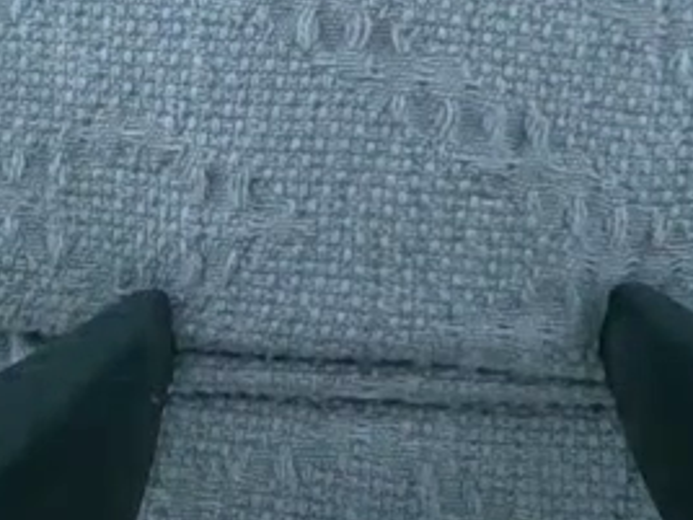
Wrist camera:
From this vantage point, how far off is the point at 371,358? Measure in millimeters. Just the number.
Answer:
115
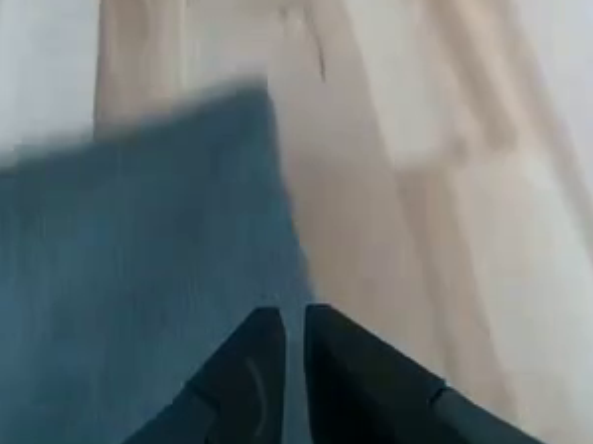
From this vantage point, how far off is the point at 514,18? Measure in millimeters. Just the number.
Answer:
225
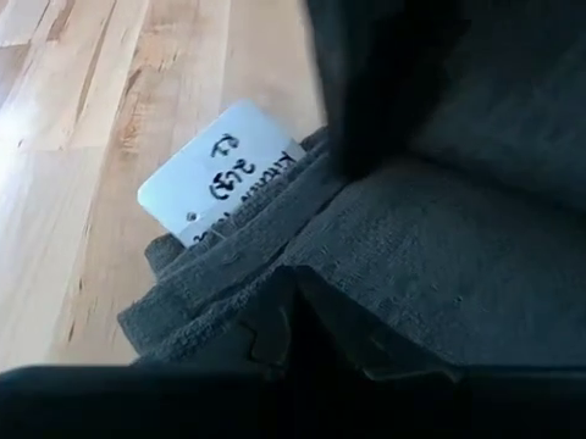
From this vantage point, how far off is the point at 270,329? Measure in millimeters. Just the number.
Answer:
70
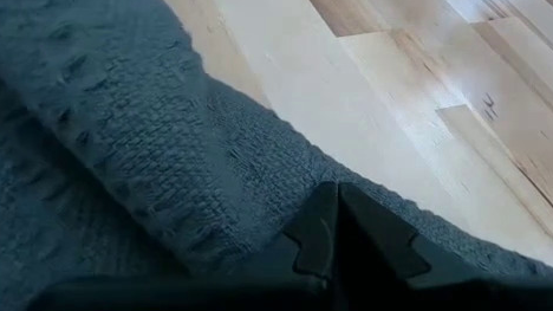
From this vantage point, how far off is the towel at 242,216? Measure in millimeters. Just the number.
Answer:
102
